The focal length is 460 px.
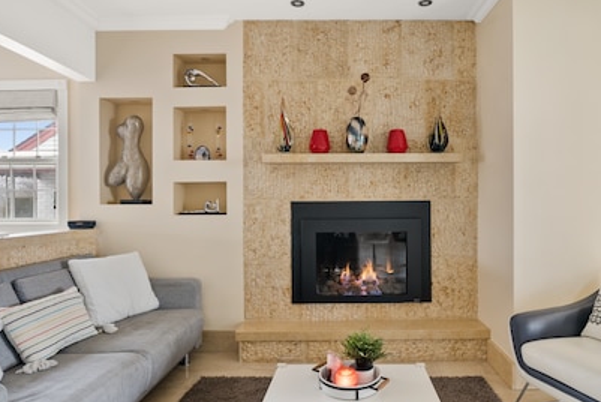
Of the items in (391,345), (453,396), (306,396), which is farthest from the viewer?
(391,345)

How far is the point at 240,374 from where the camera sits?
3191mm

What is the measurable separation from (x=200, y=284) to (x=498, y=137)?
2419mm

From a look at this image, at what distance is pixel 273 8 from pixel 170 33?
0.89 meters

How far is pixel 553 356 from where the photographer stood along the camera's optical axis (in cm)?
212

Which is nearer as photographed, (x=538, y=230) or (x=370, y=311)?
(x=538, y=230)

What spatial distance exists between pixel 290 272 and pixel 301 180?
28.6 inches

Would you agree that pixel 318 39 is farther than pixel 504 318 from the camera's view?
Yes

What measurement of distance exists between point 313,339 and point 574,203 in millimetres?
1987

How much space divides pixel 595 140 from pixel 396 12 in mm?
1705

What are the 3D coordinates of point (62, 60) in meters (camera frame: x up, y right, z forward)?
(0.96, -1.61, 3.39)

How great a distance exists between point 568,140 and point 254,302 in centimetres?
255

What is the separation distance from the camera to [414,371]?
7.65ft

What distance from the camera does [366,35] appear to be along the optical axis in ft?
11.7

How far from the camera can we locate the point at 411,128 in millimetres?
3543

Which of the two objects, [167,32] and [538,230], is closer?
[538,230]

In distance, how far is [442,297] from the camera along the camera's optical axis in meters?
3.53

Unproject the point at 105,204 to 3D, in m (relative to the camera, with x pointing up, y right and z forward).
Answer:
(-0.03, -1.50, 3.86)

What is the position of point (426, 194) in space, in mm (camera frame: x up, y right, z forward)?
(54, 1006, 3534)

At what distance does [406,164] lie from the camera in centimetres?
354

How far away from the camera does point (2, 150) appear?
13.6ft

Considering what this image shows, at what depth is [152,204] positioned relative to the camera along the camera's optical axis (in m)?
3.80

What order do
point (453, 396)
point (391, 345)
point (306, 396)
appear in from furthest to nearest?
point (391, 345) > point (453, 396) > point (306, 396)
